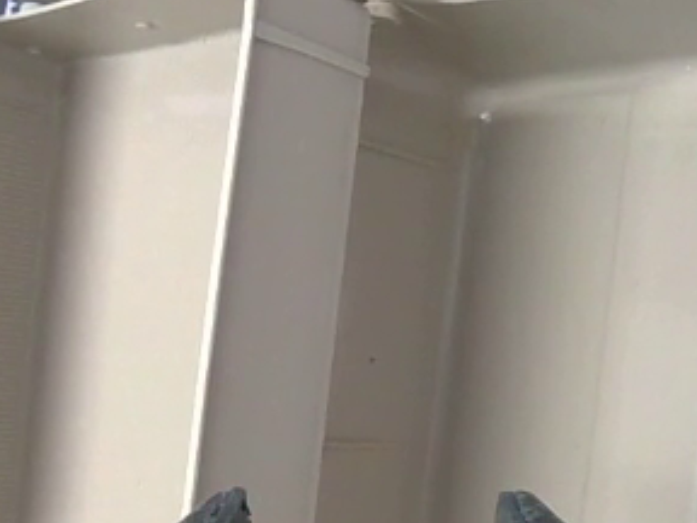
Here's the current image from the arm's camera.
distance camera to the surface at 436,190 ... 0.410 m
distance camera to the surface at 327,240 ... 0.286 m
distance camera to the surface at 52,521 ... 0.373 m
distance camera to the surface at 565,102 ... 0.388 m
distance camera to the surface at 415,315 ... 0.403 m
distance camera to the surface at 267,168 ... 0.271 m
